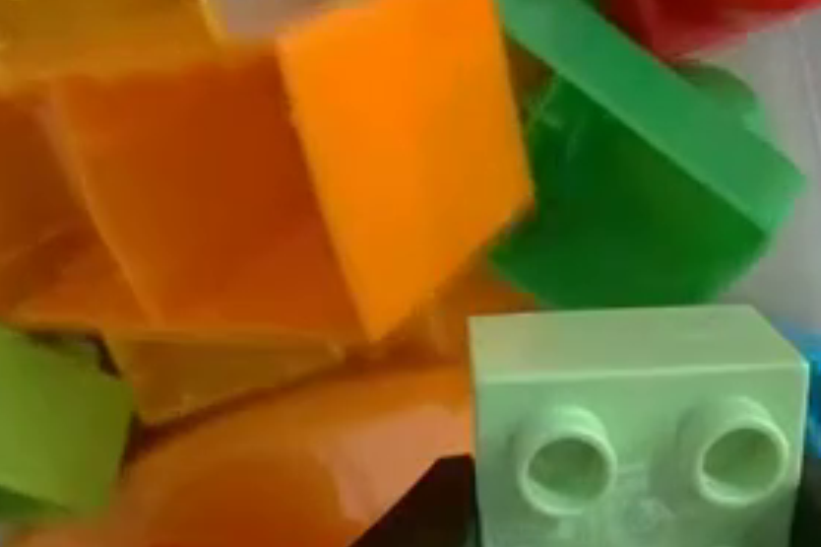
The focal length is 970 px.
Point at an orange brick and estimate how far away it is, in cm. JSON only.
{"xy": [246, 187], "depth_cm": 10.1}
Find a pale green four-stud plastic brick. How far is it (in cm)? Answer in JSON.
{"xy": [639, 406], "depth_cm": 9.1}
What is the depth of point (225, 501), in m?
0.14
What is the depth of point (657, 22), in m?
0.14
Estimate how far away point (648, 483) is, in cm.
9.3
